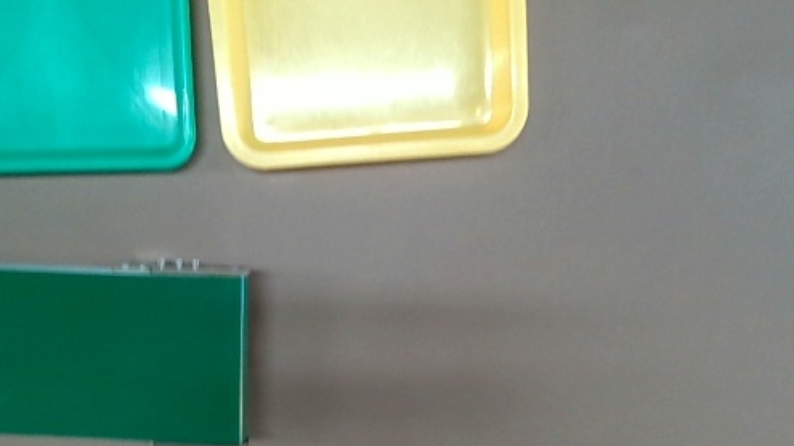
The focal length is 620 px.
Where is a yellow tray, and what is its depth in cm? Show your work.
Location: (369, 15)
Opposite edges: (212, 35), (525, 26)
Size in the image = √((525 − 212)² + (35 − 26)²) = 313 px
Physical size ≈ 27.2 cm
Depth = focal length × physical size ÷ size in the image = 620 × 27.2 ÷ 313 = 53.9 cm
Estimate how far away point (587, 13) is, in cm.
53.8
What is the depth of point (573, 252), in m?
0.572
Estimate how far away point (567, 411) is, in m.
0.597
